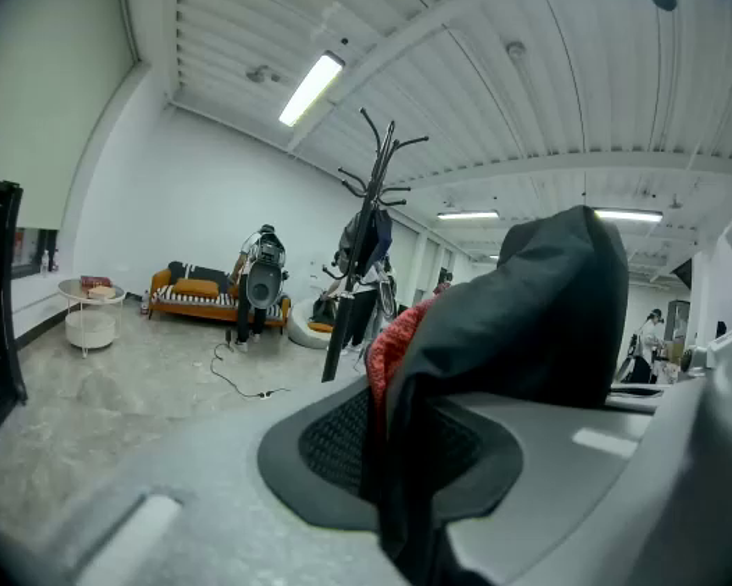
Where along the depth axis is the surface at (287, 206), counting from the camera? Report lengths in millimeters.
about 3091 mm
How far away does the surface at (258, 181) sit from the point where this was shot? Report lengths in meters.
about 2.755 m
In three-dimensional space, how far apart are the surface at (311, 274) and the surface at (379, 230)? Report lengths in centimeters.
about 282.9 cm
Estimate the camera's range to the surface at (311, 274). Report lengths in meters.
about 3.405 m
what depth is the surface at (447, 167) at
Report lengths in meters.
about 2.621 m
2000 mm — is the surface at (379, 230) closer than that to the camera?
yep
